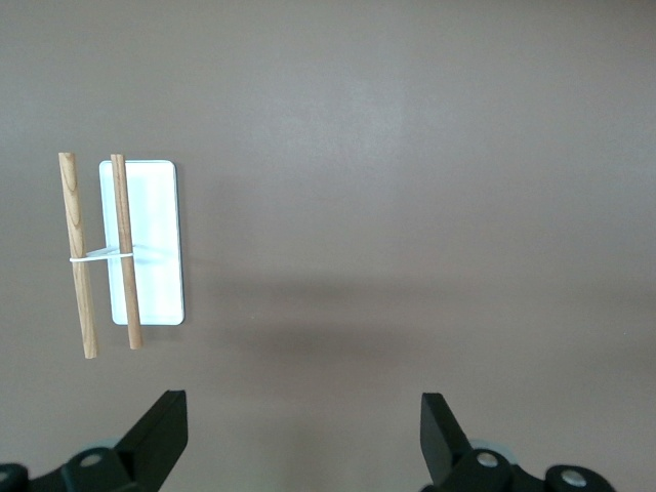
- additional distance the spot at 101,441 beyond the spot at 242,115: 3.3 inches
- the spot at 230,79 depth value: 21.3 inches
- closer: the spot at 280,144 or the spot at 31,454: The spot at 280,144
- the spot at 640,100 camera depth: 21.0 inches
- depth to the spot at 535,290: 22.8 inches
